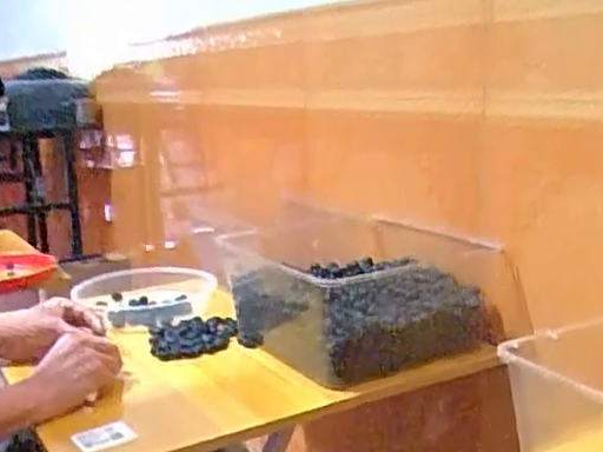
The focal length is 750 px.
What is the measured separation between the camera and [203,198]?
240.3 cm

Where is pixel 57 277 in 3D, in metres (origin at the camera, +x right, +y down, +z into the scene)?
(-0.466, 0.098, 1.441)

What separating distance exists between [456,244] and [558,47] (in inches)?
11.39

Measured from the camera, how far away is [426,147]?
1.184m

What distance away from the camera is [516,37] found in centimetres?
94.0

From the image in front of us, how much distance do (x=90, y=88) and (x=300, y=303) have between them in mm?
1580

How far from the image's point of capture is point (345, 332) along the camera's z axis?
37.18 inches

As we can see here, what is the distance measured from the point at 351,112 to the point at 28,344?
0.588 meters

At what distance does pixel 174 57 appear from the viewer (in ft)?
5.596

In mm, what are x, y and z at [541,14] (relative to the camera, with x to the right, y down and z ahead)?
(295, -260, 924)

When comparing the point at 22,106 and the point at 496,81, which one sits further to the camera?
the point at 22,106

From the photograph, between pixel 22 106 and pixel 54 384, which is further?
pixel 22 106

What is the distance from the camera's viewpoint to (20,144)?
7.685ft

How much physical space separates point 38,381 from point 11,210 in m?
1.696

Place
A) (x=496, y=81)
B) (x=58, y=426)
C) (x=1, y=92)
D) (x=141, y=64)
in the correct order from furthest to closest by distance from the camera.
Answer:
(x=1, y=92), (x=141, y=64), (x=496, y=81), (x=58, y=426)

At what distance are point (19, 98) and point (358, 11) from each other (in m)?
1.606

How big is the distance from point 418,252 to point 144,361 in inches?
16.37

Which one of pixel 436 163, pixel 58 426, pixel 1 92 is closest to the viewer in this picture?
pixel 58 426

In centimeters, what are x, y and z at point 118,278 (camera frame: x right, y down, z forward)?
(-32.6, 9.3, 134.6)

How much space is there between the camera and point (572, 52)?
3.197ft

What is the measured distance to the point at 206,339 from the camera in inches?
41.51

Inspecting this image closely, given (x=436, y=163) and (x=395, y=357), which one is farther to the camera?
(x=436, y=163)

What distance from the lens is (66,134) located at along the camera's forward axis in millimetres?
2332
